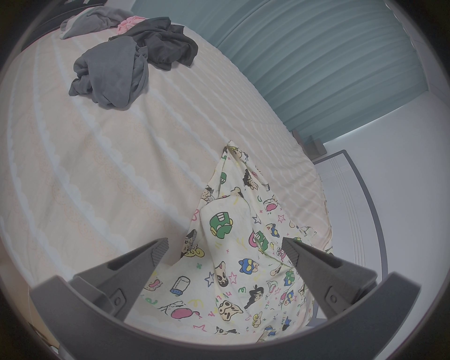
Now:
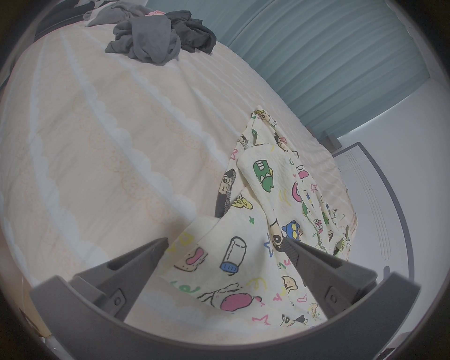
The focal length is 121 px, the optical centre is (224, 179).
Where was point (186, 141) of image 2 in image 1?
[151, 216]
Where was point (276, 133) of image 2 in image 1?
[247, 170]
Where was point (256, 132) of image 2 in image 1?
[225, 174]
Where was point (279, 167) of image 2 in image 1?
[240, 218]
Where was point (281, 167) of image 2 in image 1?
[241, 219]
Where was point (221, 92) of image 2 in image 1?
[190, 131]
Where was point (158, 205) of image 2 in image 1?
hidden
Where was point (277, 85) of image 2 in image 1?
[265, 88]
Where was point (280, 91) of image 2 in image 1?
[268, 95]
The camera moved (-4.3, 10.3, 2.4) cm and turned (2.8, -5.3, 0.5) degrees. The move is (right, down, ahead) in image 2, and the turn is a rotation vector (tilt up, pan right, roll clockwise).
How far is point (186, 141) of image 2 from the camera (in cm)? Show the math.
Match in image 1: (151, 216)
Lens distortion: too large to triangulate
Estimated depth ~ 13.2 cm
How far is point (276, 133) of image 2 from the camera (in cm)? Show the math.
Match in image 1: (247, 170)
Lens distortion: too large to triangulate
Estimated depth ~ 27.1 cm
